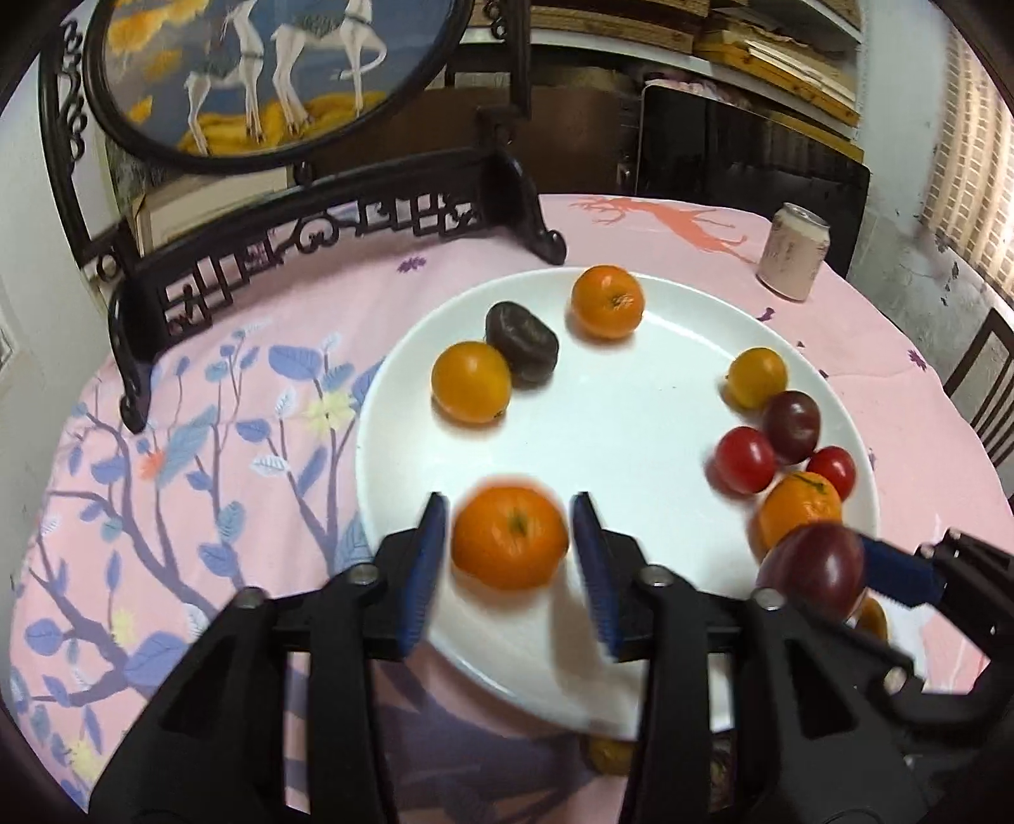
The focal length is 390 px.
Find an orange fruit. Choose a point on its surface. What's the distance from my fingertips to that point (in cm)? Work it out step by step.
Where the fingertips would meet: pixel (506, 503), depth ≈ 13.1 cm
Orange fruit: pixel (508, 536), depth ≈ 11.9 cm
Ahead = object depth - fingertip depth = 11.9 - 13.1 = -1.2 cm
Right of the fingertips ≈ 0.1 cm
Down from the fingertips ≈ 0.8 cm
Straight-line distance = √(ahead² + right² + down²) = √((-1.2)² + 0.1² + 0.8²) = 1.4 cm
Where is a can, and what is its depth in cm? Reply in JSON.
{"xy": [797, 247], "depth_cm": 27.4}
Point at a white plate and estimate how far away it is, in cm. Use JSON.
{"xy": [628, 421], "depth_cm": 19.4}
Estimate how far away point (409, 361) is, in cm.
18.4
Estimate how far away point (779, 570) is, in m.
0.09
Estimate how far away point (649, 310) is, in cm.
24.6
